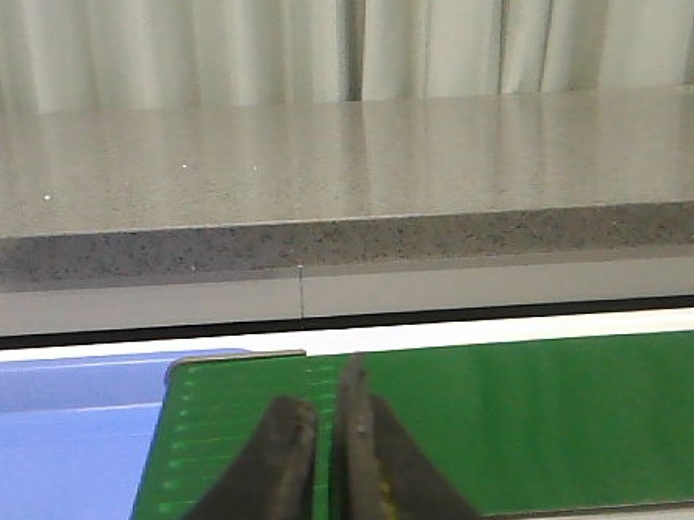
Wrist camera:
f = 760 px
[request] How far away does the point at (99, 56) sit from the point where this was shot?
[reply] 111.7cm
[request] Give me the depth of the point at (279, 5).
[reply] 111.7cm
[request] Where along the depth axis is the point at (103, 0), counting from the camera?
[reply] 108.5cm
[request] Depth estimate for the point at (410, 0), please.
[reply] 112.8cm
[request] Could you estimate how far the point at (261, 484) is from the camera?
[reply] 8.7cm
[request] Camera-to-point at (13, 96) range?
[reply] 114.0cm
